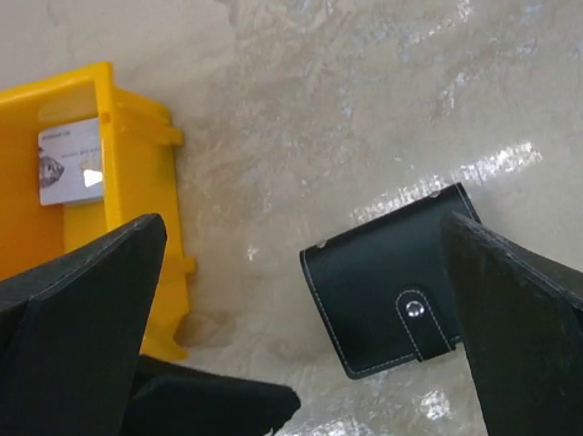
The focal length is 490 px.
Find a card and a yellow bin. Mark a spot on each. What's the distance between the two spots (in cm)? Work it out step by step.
Card: at (68, 161), depth ≈ 33.8 cm
Yellow bin: at (148, 178), depth ≈ 30.2 cm
Offset in the image plane ≈ 6.9 cm
Depth offset = 33.8 − 30.2 = 3.6 cm
Distance = √(offset in the image plane² + depth offset²) = √(6.9² + 3.6²) = 7.8 cm
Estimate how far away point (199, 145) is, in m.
0.339
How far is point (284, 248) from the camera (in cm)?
31.1
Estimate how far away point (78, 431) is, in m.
0.095
